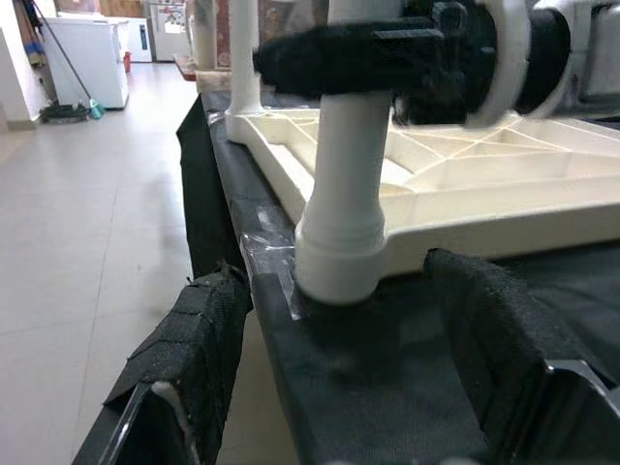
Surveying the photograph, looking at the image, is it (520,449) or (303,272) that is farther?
(303,272)

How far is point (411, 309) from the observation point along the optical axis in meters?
0.217

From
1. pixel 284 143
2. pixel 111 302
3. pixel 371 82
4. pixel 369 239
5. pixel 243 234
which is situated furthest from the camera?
pixel 111 302

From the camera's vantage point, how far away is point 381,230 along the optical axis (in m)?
0.213

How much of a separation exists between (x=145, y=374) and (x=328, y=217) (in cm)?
14.9

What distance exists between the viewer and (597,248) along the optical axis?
11.29 inches

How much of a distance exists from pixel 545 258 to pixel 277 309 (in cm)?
19.0

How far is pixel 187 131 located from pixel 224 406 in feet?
2.627

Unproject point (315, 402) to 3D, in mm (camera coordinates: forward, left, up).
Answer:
(165, -2, -73)

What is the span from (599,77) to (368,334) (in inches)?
6.26

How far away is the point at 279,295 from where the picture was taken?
0.227m

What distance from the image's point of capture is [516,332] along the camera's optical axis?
66 millimetres

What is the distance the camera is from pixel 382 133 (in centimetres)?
18.2

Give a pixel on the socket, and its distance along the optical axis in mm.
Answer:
(339, 252), 208 mm

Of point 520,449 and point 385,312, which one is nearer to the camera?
point 520,449

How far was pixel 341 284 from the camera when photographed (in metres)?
0.215

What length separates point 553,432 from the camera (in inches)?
2.43

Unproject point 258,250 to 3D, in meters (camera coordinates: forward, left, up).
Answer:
(0.272, 0.037, -0.014)
